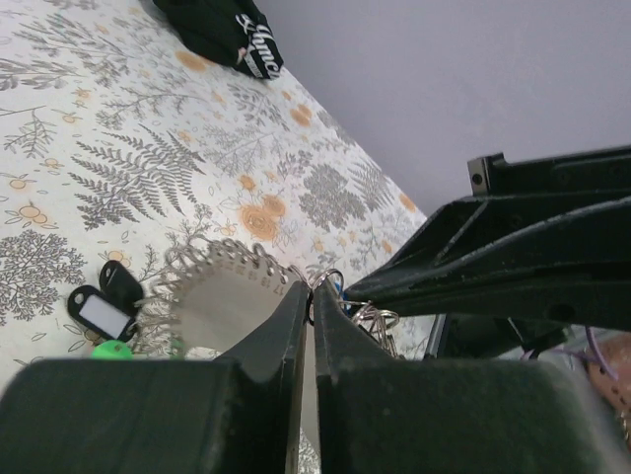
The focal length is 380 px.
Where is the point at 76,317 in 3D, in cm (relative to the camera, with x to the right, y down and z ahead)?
(-14.5, 4.5, 22.7)

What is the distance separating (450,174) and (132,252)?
57.8 cm

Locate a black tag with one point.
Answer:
(100, 314)

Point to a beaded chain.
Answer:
(212, 259)

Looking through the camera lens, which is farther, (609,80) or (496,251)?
(609,80)

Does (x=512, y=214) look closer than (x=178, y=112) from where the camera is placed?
Yes

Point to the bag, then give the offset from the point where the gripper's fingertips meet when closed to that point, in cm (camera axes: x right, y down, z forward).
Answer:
(212, 30), offset (-13.8, -30.3, 36.2)

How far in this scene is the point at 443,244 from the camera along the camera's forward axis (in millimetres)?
182

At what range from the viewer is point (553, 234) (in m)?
0.135

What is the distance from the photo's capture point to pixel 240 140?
46.3 centimetres

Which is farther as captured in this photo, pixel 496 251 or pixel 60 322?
pixel 60 322

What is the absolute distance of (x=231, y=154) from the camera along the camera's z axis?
434 millimetres

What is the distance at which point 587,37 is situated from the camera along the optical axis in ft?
1.808

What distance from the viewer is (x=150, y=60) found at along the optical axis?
0.444 metres

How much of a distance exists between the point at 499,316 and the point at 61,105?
0.366 m

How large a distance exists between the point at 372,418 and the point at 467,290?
0.132 meters

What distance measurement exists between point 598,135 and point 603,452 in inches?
28.42

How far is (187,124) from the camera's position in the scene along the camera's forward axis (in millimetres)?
416

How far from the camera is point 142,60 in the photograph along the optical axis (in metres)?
0.434

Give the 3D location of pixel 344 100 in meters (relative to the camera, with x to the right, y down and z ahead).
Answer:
(0.050, -0.267, 0.722)
